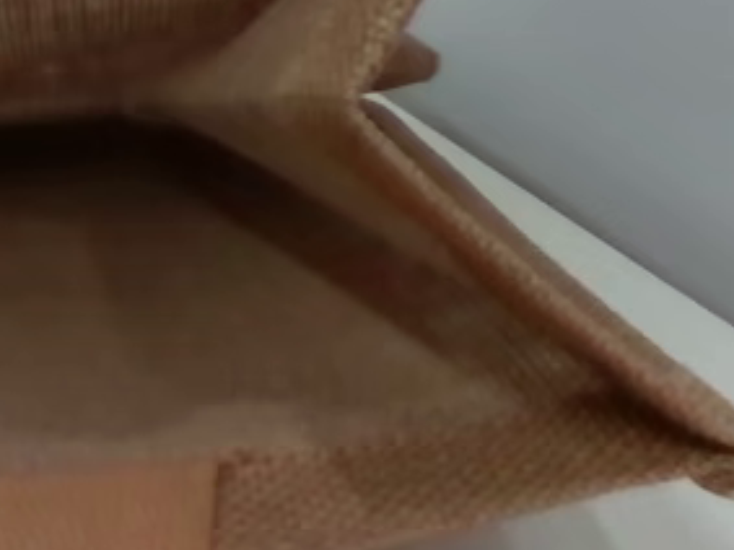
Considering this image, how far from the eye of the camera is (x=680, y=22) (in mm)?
426

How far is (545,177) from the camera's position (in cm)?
48.6

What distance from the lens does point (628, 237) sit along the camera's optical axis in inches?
18.17

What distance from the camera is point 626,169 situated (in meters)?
0.46

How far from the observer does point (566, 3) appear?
0.46 meters

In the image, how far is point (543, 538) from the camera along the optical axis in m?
0.32

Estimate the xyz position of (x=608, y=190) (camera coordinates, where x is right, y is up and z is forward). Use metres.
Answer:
(0.070, 0.025, 0.464)

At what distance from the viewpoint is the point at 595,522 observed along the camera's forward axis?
1.084 ft

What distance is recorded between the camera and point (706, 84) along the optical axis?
16.71 inches

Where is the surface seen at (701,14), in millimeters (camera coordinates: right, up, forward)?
(88, 69, 419)

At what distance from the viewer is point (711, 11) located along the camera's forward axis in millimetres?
417

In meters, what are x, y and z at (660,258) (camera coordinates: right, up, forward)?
(0.082, 0.005, 0.454)
